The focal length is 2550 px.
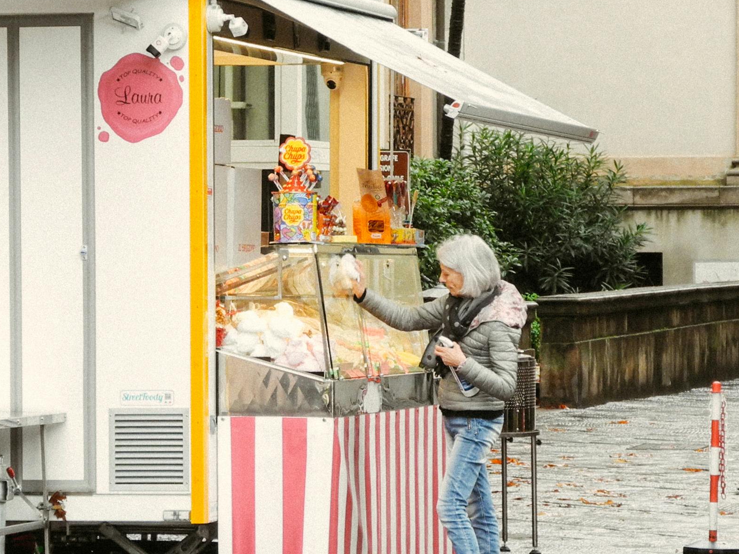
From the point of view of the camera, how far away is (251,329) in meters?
10.8

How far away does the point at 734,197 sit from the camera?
113 feet

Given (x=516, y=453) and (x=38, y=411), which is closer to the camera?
(x=38, y=411)

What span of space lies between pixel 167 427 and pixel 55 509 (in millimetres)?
586

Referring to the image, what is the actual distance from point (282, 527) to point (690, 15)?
2519 centimetres

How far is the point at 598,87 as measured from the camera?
35.1 metres

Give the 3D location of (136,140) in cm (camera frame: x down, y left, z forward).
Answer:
(-56, 95, 1041)

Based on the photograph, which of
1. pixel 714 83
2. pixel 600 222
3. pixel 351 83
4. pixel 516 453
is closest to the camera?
pixel 351 83

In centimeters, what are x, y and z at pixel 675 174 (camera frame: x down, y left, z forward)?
(-138, -411, 3480)

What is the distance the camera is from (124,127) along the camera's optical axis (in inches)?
411

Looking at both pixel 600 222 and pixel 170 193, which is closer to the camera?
pixel 170 193

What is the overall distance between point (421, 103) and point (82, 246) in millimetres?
20686

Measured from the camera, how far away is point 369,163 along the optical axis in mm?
12835

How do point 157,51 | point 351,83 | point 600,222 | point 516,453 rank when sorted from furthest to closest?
point 600,222
point 516,453
point 351,83
point 157,51

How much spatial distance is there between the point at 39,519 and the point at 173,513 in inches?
21.9

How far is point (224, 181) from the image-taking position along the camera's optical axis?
37.3 feet

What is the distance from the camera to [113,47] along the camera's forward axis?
34.2ft

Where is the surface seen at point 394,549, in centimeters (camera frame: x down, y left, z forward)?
(122, -11, 1147)

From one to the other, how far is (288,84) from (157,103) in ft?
9.03

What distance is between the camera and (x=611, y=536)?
14091mm

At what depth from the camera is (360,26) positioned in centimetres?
1167

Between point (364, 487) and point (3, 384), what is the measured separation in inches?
65.7

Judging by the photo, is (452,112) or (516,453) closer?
(452,112)
